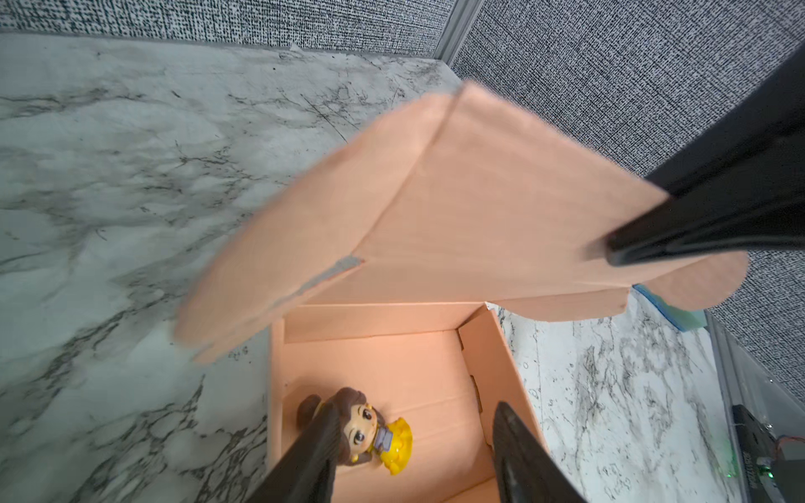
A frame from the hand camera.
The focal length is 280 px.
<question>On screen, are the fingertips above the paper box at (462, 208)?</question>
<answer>No</answer>
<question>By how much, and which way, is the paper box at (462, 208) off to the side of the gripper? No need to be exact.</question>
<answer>Right by 1 centimeter</answer>
